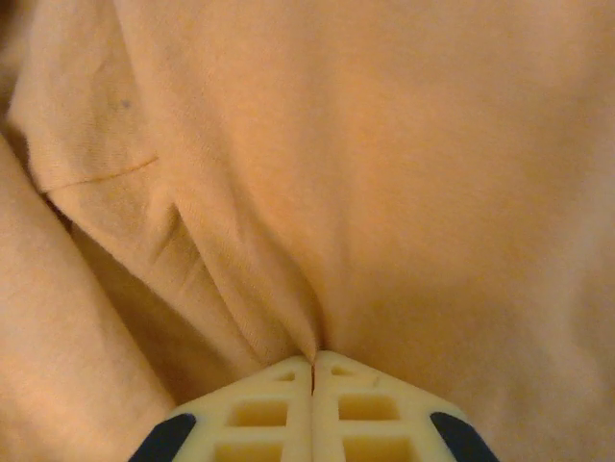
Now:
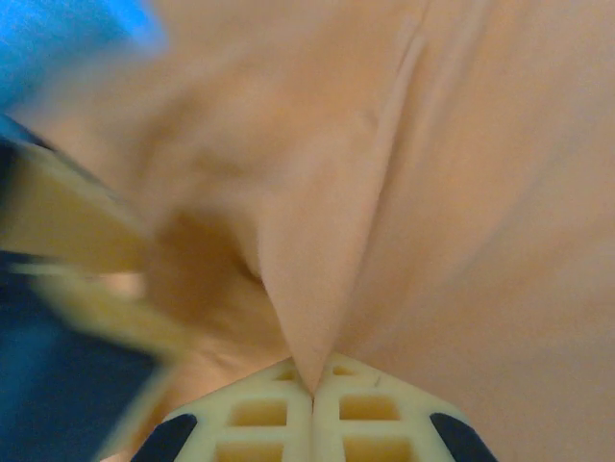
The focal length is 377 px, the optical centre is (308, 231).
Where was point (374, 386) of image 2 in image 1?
on the gripper
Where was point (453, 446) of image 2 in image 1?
on the gripper
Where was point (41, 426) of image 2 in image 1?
on the gripper
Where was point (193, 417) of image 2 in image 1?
on the gripper
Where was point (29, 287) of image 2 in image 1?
moved
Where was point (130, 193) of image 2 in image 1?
out of view
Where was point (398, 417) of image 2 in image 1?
on the gripper
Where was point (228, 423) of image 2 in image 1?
on the gripper
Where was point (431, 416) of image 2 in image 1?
on the gripper
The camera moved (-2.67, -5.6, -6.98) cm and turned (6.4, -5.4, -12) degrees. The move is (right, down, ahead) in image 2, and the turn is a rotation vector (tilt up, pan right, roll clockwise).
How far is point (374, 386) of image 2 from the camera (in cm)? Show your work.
Match in image 1: it moves with the camera, so can't triangulate
Depth: about 7.3 cm
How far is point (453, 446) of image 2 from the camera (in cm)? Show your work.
Match in image 1: it moves with the camera, so can't triangulate
Depth: about 5.4 cm
